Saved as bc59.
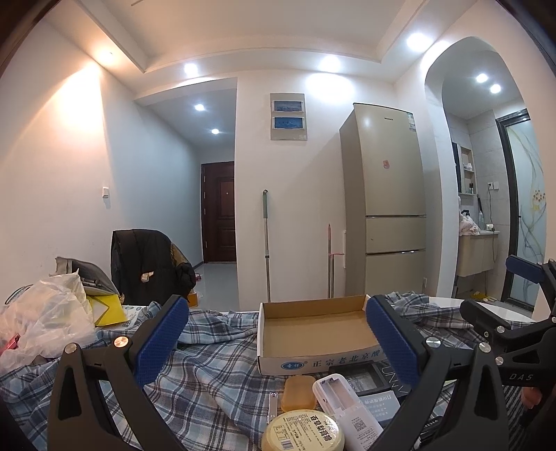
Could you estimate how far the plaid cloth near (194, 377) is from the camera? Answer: approx. 23 cm
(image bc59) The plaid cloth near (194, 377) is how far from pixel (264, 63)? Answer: approx. 230 cm
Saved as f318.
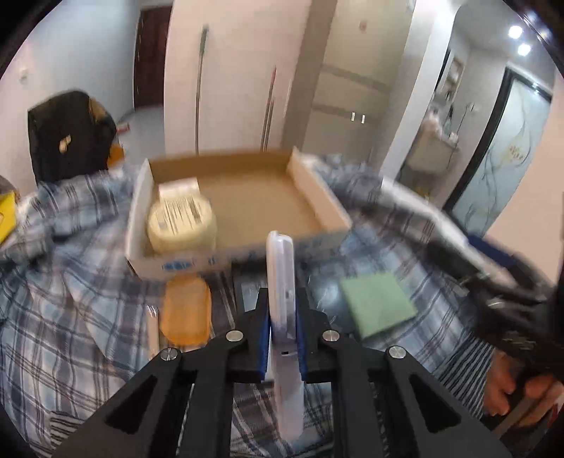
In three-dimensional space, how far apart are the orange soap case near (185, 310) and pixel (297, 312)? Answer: approx. 11 cm
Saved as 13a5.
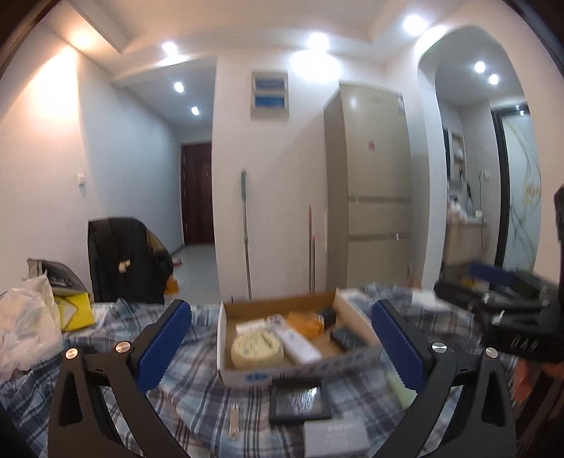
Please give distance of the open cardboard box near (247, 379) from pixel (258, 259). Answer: approx. 156 cm
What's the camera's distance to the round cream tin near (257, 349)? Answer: approx. 26 cm
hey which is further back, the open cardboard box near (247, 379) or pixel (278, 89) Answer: pixel (278, 89)
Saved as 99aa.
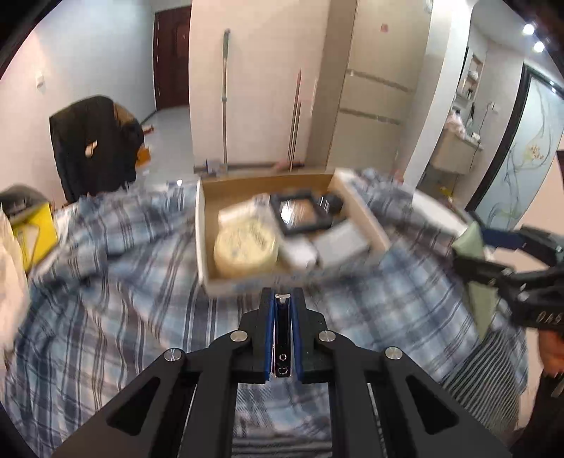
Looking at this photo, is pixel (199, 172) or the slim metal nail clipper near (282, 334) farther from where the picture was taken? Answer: pixel (199, 172)
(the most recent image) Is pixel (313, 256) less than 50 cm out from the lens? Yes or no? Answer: yes
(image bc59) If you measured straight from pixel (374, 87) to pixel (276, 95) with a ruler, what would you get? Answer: approx. 108 cm
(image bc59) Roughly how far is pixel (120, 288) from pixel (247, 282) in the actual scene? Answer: approx. 106 cm
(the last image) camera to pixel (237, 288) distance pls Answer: approx. 23 cm
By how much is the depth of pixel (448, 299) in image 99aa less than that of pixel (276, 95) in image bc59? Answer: 145 cm
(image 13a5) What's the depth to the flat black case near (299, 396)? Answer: approx. 22 cm
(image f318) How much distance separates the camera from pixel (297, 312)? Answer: approx. 10 cm
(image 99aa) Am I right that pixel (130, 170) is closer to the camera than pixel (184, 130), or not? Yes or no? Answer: yes
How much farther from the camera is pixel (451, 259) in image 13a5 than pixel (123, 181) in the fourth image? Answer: 43 cm
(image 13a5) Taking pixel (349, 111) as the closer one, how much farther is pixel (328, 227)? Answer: approx. 58 cm
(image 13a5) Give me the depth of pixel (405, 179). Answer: approx. 129 cm
